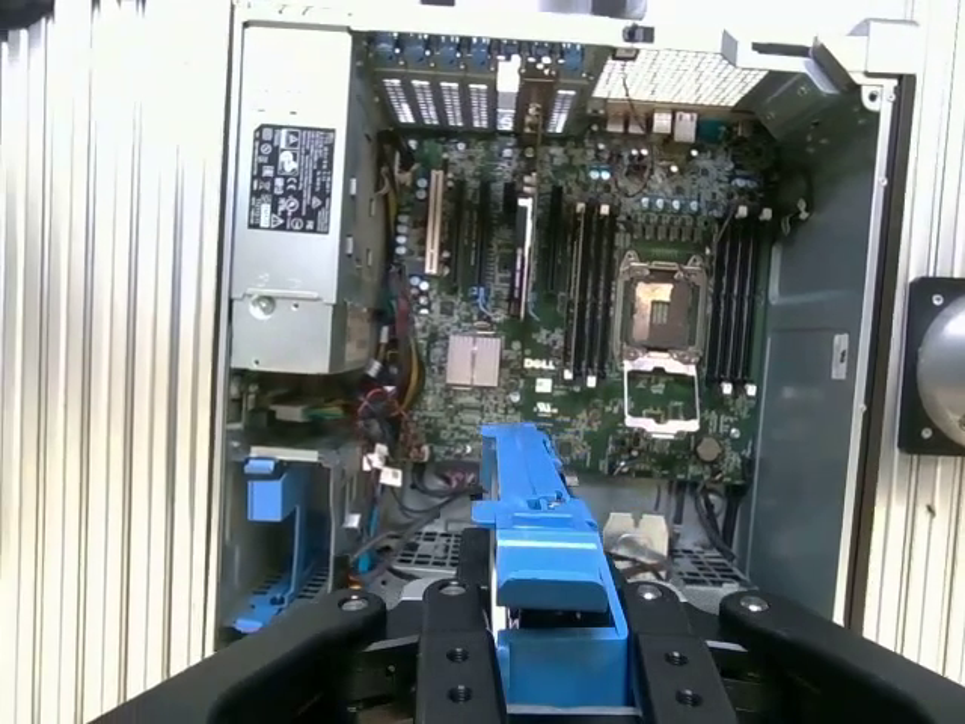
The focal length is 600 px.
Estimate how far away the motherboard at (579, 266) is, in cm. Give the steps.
Real size: about 28.9 cm
Edges: (565, 465), (589, 130)
Size in the image = sqrt((589 - 565)^2 + (465 - 130)^2) = 336 px
Depth = focal length * real size / size in the image = 600 * 28.9 / 336 = 51.6 cm
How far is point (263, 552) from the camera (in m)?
0.438
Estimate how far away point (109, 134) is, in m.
0.537
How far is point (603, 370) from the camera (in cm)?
51.6
